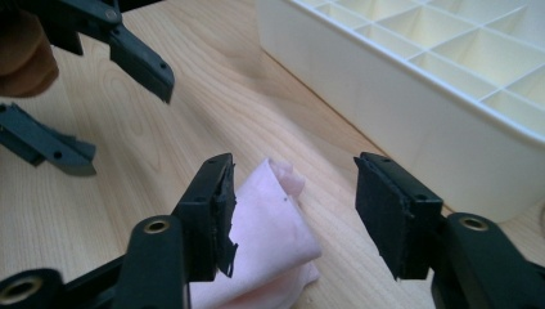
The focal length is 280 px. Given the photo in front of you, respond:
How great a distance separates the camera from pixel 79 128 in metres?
0.248

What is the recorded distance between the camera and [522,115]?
0.169m

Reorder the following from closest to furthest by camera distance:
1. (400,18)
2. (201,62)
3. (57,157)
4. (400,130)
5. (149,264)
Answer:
(149,264) < (57,157) < (400,130) < (400,18) < (201,62)

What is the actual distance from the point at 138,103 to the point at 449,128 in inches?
9.99

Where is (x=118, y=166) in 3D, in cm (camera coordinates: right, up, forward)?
(-11.9, -1.0, 21.6)

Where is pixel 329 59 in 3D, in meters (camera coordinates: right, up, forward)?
(0.043, 0.070, 0.208)

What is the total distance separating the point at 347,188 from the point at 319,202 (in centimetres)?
2.3

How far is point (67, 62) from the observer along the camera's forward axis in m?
0.326

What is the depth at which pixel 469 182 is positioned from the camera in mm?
151

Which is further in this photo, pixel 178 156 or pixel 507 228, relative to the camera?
pixel 178 156

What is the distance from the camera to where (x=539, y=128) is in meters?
0.164

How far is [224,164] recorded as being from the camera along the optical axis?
88mm

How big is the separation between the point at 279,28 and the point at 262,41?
0.167 feet

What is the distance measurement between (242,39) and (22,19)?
0.222 m

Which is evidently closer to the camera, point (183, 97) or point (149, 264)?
point (149, 264)

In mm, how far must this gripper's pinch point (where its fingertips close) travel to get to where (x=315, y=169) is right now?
95

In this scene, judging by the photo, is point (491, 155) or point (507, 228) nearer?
point (491, 155)

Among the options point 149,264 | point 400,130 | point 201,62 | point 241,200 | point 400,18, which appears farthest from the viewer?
point 201,62

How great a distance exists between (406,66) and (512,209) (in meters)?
0.095

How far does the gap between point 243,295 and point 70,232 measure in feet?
0.419

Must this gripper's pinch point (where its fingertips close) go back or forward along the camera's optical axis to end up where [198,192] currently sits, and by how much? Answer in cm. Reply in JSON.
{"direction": "back", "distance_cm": 4.0}

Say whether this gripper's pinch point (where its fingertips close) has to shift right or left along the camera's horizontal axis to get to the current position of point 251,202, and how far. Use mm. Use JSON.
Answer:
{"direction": "left", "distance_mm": 20}

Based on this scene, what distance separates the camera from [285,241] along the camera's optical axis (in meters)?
0.129

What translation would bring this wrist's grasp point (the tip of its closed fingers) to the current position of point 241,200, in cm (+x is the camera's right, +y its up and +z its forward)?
(-2.5, -1.8, 3.6)

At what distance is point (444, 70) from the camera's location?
0.201 metres

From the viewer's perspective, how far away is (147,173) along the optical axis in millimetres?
210

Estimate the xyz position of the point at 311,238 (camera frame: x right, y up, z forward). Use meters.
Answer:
(0.018, -0.039, 0.128)
